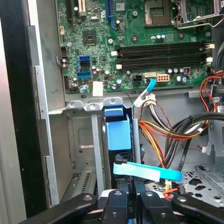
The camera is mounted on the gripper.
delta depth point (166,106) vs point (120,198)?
My estimate is 212 mm.
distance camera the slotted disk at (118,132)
About 168 mm.
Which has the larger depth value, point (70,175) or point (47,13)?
Point (70,175) is deeper.
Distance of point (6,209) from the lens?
Close to 336 mm.
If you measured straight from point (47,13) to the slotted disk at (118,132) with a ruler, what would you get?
199 mm
